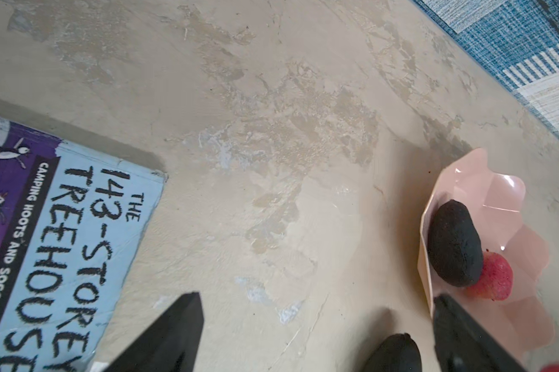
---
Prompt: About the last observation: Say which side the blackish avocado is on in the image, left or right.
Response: right

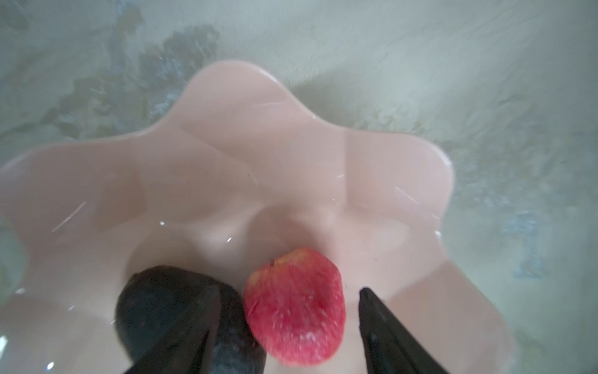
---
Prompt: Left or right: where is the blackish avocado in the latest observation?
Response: left

